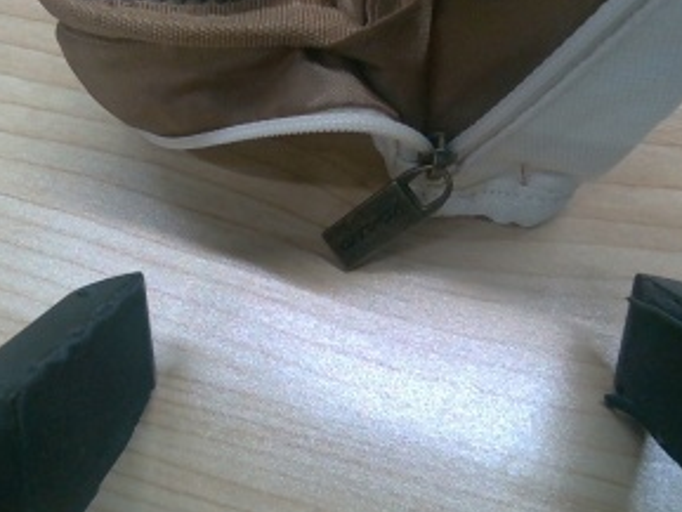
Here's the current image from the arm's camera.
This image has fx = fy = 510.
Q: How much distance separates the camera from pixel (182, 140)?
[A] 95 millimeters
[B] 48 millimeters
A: A
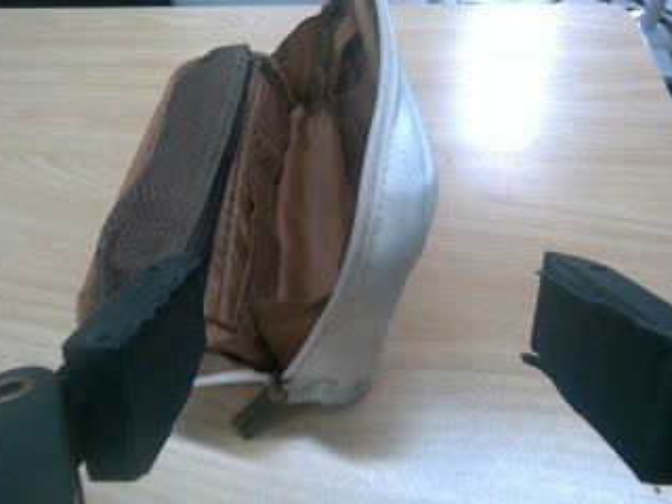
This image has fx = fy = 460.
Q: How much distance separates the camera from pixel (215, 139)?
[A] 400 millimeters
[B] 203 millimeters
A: B
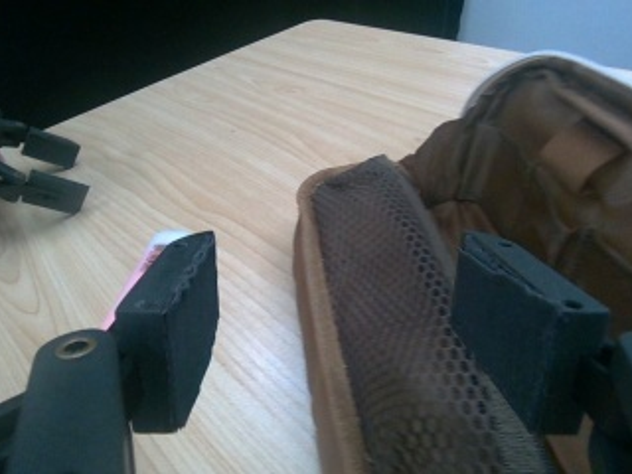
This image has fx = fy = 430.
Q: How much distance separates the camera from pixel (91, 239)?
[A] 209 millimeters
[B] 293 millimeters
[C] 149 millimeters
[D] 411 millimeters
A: B
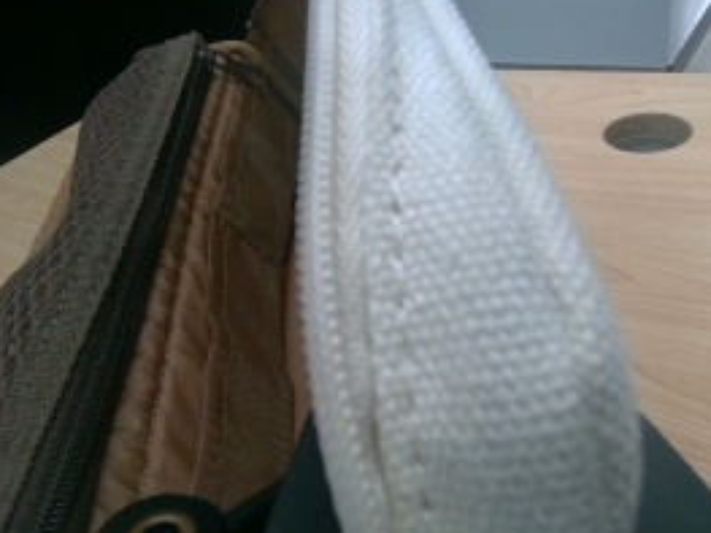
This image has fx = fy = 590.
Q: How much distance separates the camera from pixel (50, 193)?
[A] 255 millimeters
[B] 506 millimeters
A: B
